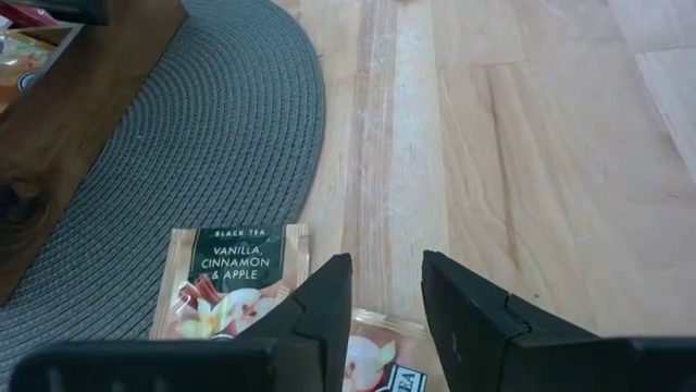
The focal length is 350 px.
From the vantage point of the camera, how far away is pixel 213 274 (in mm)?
155

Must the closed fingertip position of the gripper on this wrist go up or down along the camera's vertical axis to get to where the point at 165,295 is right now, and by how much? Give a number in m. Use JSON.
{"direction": "down", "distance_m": 0.024}

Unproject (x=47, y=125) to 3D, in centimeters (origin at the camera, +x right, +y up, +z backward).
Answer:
(-17.4, 4.2, -19.9)

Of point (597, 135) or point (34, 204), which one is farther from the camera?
point (34, 204)

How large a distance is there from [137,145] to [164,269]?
0.309ft

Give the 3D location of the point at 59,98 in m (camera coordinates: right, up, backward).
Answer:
(-0.172, 0.060, -0.206)

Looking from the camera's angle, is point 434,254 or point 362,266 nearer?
point 434,254

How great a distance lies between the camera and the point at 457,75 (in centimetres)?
18.4

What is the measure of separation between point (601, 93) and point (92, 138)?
28.7 centimetres

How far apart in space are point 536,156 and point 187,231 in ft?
0.542

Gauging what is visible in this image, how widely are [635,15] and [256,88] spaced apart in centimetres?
20.9

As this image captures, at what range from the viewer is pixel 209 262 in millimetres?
159

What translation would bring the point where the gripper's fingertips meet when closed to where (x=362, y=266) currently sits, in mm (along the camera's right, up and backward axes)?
(-5, -8, -33)

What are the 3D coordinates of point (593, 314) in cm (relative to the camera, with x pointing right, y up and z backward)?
(8.1, -3.8, -11.6)

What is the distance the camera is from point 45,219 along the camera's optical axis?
0.640 ft

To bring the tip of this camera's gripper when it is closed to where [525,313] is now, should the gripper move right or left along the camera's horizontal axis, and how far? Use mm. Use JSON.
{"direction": "right", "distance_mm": 23}

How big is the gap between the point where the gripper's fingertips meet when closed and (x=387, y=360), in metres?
0.038

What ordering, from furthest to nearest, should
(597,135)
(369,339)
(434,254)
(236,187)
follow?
(236,187), (597,135), (369,339), (434,254)

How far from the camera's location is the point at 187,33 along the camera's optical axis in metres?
0.267

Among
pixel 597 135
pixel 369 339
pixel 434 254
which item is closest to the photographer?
pixel 434 254

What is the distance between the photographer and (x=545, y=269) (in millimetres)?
127

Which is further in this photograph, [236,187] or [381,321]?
[236,187]

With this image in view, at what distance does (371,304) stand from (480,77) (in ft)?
0.415

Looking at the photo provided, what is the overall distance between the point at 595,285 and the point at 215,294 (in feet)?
0.477

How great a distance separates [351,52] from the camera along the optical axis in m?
0.215

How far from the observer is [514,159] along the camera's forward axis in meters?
0.153

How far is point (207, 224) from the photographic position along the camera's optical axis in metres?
0.171
